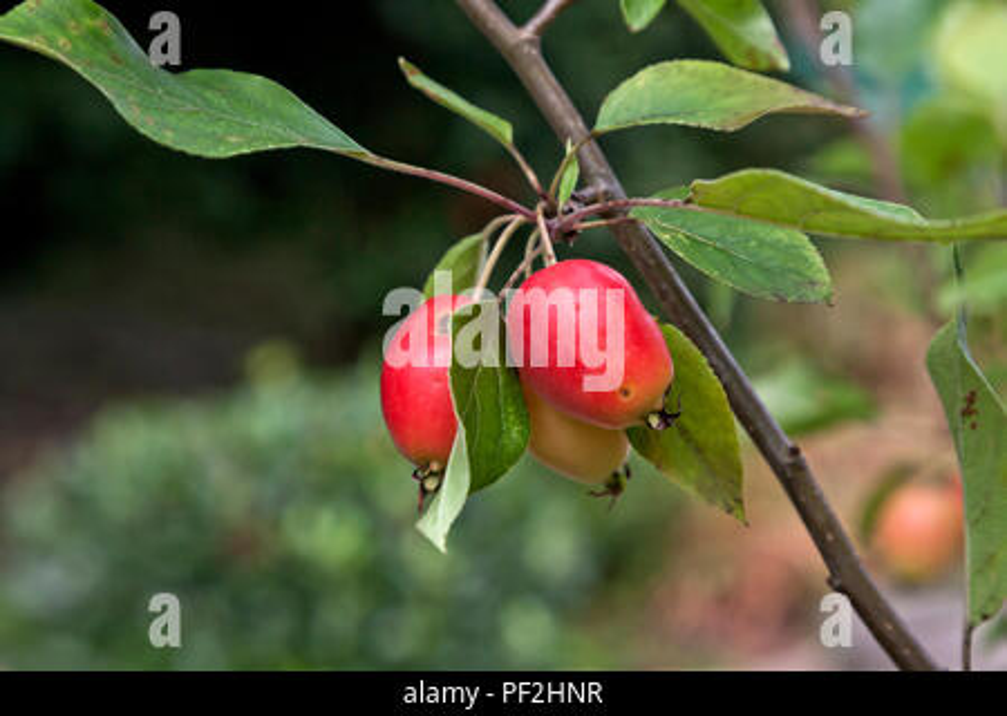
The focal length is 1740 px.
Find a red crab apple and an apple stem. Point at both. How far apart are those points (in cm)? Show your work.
Red crab apple: at (421, 388), depth ≈ 35.7 cm
Apple stem: at (495, 253), depth ≈ 36.9 cm
Gap across the image ≈ 3.2 cm
Depth gap = 36.9 - 35.7 = 1.2 cm
Distance = √(gap across the image² + depth gap²) = √(3.2² + 1.2²) = 3.4 cm
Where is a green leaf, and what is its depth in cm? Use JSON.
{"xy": [706, 99], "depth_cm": 34.8}
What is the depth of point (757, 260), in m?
0.362
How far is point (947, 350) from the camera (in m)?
0.358
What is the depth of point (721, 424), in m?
0.363
